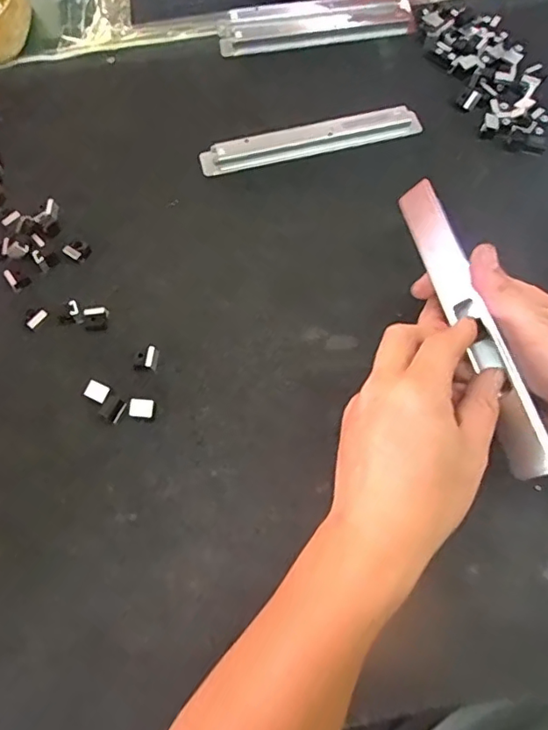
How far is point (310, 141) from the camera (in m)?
0.491
